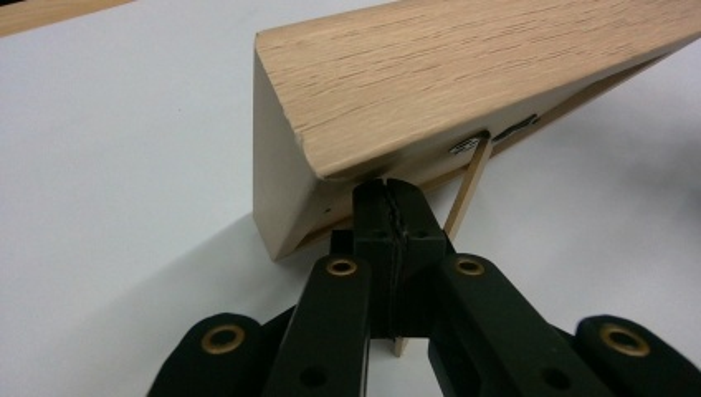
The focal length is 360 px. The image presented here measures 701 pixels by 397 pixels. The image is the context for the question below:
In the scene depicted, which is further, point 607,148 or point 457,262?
point 607,148

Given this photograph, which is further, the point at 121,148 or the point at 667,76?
the point at 667,76

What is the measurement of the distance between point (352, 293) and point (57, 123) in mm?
232

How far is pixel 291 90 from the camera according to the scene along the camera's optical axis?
2.66 inches

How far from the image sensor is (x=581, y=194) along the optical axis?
0.201 metres

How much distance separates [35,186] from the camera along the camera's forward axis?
18.2 centimetres

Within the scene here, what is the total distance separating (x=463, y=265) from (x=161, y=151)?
18.5 cm

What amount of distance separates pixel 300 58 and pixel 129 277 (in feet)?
0.451

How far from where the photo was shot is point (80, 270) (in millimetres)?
157

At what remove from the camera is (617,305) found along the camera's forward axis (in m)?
0.163

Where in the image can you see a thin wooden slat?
(465, 189)

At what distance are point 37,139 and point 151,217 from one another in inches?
3.64

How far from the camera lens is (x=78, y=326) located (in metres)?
0.143

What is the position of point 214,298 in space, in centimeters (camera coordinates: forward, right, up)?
(15.3, -5.9, -4.3)

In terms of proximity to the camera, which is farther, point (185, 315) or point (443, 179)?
point (443, 179)

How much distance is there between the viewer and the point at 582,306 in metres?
0.162

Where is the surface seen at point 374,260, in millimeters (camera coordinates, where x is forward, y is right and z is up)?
(78, 5, -13)

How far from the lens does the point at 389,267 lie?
0.079 m
